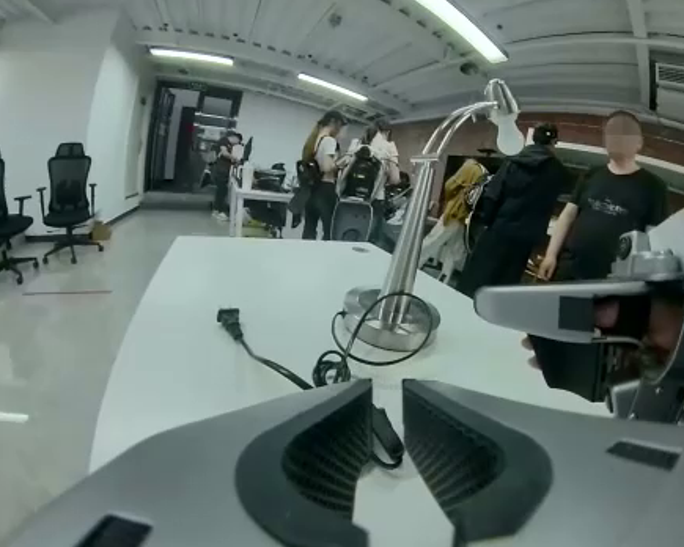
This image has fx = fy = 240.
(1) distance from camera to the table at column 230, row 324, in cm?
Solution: The camera is 27.6 centimeters from the table at column 230, row 324.
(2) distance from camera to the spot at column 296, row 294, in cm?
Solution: The camera is 40.4 centimeters from the spot at column 296, row 294.
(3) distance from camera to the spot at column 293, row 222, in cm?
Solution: The camera is 244.4 centimeters from the spot at column 293, row 222.
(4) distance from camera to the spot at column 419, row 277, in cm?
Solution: The camera is 57.8 centimeters from the spot at column 419, row 277.
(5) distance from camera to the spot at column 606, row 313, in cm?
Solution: The camera is 7.5 centimeters from the spot at column 606, row 313.
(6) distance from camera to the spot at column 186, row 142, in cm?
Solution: The camera is 425.6 centimeters from the spot at column 186, row 142.
